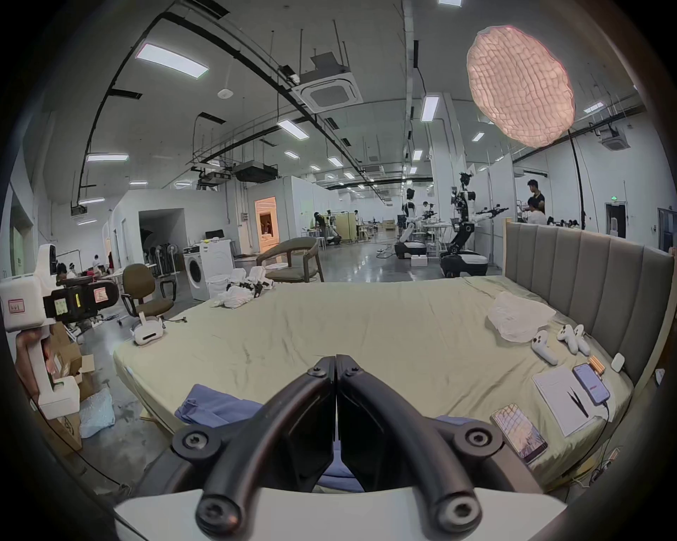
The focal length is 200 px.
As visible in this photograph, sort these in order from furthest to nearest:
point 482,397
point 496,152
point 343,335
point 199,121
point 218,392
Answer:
point 496,152
point 199,121
point 343,335
point 218,392
point 482,397

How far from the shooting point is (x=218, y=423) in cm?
29.1

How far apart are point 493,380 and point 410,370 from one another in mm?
227

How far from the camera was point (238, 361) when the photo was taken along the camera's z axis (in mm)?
552

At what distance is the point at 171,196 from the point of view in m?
5.326

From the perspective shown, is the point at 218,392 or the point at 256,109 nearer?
the point at 218,392

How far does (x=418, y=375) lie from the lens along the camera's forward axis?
1.459 feet

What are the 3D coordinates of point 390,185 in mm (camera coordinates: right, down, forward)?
(2160, -3584, 7733)

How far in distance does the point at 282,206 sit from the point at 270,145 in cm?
274.9

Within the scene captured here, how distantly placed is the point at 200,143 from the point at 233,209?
3.327m

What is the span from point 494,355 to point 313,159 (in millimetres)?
8786

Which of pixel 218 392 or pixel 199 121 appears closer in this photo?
pixel 218 392

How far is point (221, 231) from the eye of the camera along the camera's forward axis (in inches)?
286.43

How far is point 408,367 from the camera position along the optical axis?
1.584 feet

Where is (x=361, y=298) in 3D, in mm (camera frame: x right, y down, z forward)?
(115, 143, 1019)

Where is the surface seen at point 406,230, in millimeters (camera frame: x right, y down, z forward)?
(1487, -889, 4181)

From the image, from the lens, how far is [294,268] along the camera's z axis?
2048 mm

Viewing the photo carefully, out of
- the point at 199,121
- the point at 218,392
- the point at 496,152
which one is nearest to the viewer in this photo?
the point at 218,392

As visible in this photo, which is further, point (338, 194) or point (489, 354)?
point (338, 194)

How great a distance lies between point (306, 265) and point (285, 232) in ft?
20.791

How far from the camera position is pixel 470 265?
236.4 cm

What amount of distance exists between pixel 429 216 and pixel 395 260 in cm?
123.5

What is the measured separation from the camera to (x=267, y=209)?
754.6 cm
